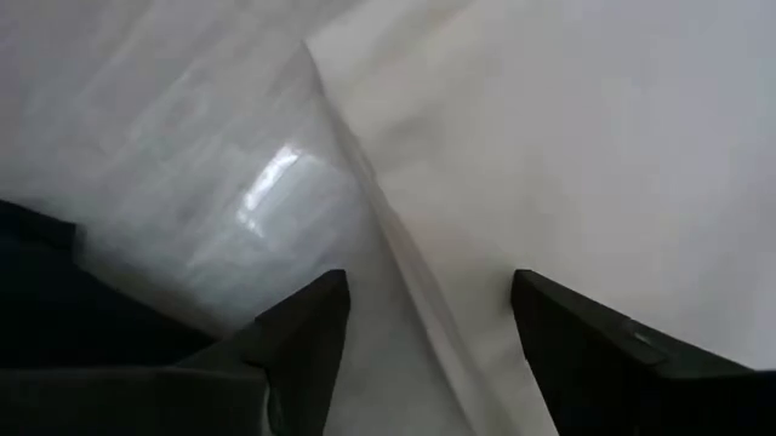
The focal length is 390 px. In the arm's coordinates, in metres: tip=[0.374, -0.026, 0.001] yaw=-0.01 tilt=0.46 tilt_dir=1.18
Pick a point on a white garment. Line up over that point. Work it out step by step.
White garment: at (559, 120)
Spot straight below the gripper: (424, 289)
Gap right in the image ≈ 0.041 m
Gap up in the image ≈ 0.049 m
Image right, in the arm's axes = (cos(yaw), sin(yaw)) = (cos(-0.01), sin(-0.01)) = (1.000, -0.010)
Image up, in the arm's axes = (-sin(yaw), cos(yaw)) = (0.010, 1.000)
Move = gap right · image right + gap up · image up = 0.041 · (1.000, -0.010) + 0.049 · (0.010, 1.000) = (0.041, 0.049) m
New position = tip + move = (0.374, -0.026) + (0.041, 0.049) = (0.415, 0.023) m
Length of the move = √(0.041² + 0.049²) = 0.064 m
Already lined up (within 0.02 m)? 0.064 ≥ 0.02, so no
